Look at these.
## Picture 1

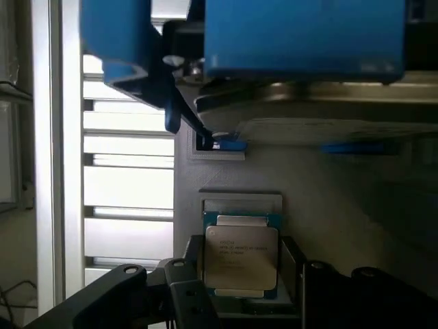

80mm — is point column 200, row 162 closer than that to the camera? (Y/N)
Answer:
N.
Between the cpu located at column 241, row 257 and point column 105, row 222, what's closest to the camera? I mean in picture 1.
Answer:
cpu located at column 241, row 257
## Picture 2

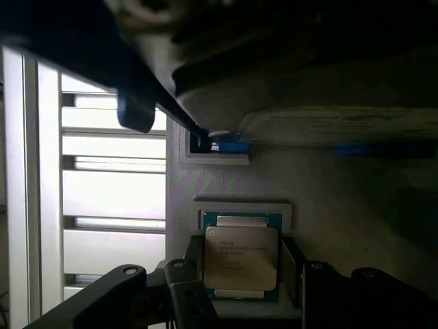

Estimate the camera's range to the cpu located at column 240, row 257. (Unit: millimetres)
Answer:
148
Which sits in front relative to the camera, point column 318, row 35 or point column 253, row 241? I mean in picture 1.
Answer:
point column 318, row 35
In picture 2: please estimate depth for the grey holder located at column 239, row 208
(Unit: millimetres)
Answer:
156
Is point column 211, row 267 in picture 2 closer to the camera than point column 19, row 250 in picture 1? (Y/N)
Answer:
Y.
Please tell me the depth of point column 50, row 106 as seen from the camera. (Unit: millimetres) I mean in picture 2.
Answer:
171
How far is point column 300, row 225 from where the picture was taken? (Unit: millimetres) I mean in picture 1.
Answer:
191
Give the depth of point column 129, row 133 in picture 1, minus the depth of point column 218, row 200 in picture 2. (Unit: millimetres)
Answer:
34
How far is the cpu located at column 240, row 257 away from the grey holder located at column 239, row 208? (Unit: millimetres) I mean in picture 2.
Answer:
27
